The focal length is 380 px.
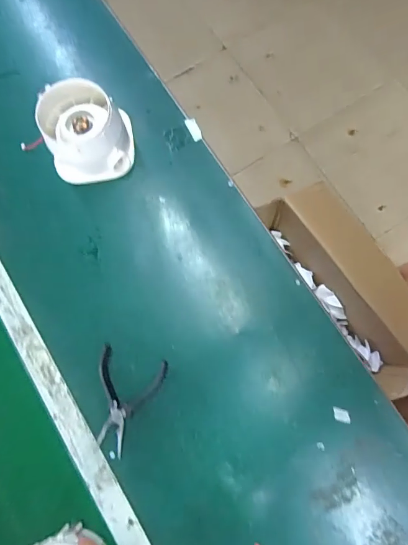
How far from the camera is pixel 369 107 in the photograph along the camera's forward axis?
1523 millimetres

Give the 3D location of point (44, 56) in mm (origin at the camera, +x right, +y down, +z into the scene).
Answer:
(-295, -401, 719)

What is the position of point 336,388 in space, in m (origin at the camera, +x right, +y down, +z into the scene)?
(0.205, 0.178, 0.585)

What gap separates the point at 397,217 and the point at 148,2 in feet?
4.58

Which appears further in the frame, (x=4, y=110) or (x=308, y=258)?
(x=308, y=258)

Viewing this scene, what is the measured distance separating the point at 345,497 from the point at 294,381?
6.89 inches

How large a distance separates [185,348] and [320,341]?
215 millimetres

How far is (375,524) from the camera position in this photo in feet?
1.80

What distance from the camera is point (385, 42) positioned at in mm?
1944

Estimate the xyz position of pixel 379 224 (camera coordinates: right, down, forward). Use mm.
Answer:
(668, -183, 1415)

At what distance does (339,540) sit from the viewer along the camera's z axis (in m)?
0.55

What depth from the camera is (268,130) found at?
1.50 metres

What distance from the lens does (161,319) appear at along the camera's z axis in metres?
0.62

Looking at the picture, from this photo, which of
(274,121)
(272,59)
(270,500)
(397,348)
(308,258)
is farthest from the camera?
(272,59)

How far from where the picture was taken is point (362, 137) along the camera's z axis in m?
1.50

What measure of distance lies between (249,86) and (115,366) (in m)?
1.43

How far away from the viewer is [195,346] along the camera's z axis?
613 millimetres

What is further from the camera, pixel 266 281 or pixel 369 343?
pixel 369 343

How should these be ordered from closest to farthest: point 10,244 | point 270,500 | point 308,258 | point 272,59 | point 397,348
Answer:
point 270,500, point 10,244, point 397,348, point 308,258, point 272,59

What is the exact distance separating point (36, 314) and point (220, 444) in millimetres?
347

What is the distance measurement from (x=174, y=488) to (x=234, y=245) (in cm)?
37.6

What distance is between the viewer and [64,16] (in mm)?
736

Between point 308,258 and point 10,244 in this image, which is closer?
point 10,244
